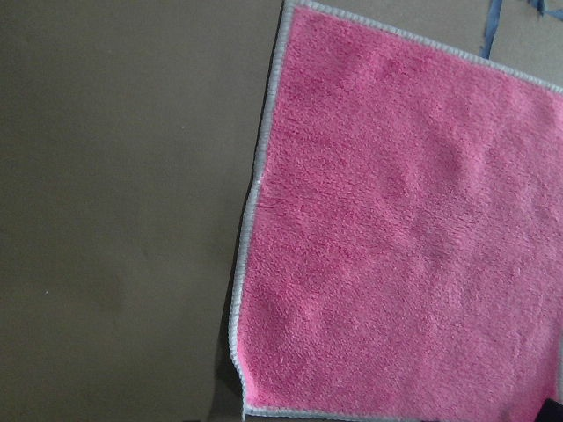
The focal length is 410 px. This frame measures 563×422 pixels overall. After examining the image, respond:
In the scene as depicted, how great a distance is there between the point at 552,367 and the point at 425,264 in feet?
0.432

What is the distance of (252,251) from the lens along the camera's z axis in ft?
0.756

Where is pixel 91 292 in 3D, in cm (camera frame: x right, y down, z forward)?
(-9.9, 4.1, 21.1)

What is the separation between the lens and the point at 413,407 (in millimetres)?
259

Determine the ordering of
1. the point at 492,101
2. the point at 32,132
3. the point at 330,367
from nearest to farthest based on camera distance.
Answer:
1. the point at 32,132
2. the point at 330,367
3. the point at 492,101

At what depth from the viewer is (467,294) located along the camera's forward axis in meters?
0.269

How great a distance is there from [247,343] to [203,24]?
0.179 m

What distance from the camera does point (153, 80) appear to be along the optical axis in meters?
0.218

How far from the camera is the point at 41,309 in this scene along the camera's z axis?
0.674ft

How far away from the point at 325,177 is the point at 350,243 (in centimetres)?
4.2

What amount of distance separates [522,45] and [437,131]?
0.095 m

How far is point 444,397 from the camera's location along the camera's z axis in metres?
0.266

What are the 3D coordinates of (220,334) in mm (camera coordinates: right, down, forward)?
(-34, 68, 229)

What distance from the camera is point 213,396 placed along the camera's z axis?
22.8 centimetres

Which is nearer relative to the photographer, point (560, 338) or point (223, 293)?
point (223, 293)

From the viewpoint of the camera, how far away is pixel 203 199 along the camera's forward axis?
0.226m

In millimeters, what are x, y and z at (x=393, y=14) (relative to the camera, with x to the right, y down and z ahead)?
(70, -124, 255)

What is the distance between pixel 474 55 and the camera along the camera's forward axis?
268 millimetres

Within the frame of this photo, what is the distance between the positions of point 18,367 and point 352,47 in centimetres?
25.0

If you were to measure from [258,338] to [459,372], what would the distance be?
140 millimetres

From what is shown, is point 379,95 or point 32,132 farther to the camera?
point 379,95

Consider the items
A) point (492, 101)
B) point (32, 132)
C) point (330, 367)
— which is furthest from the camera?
point (492, 101)

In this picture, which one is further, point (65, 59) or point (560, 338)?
point (560, 338)
